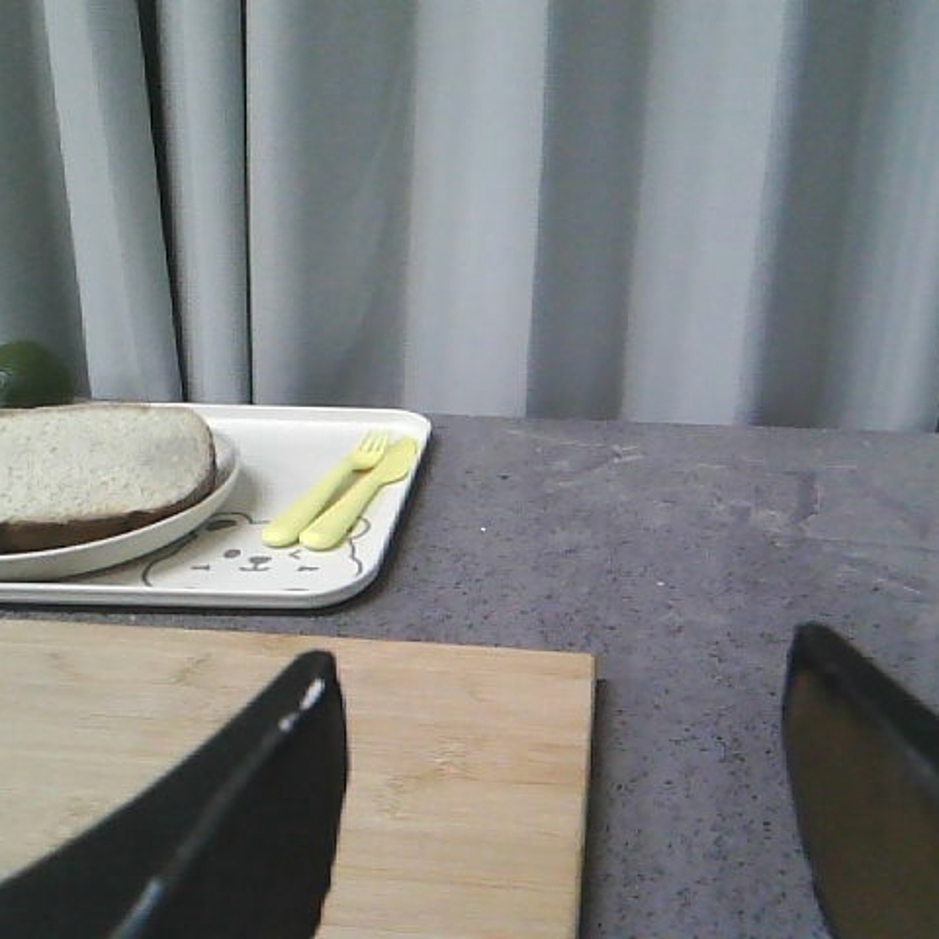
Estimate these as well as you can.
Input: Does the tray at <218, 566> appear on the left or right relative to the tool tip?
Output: left
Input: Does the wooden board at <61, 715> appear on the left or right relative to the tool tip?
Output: left
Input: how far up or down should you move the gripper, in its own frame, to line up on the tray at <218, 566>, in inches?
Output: down by 6.8
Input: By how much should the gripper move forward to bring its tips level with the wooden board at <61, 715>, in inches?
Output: 8.9
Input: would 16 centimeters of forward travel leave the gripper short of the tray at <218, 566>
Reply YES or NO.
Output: YES.
